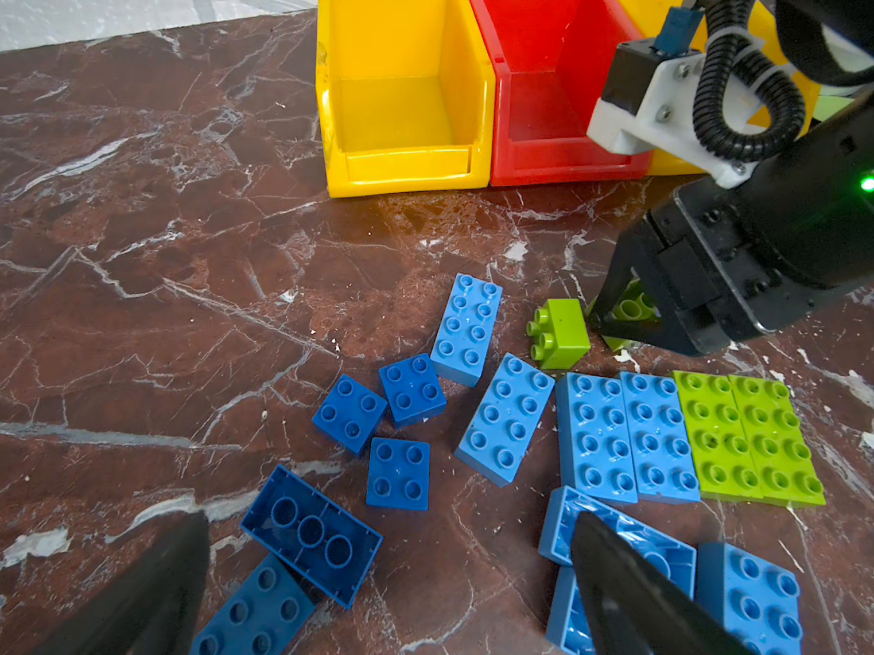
You point straight at the red bin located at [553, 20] after moving 0.157 meters to the right and 0.156 meters up.
The small green brick located at [557, 326] lies ahead of the gripper tips, along the gripper axis, by 0.143 meters.
Aligning the TCP with the small green brick located at [557, 326] requires a shift to the right.
The approach-axis offset between the TCP and the red bin is 0.370 meters.
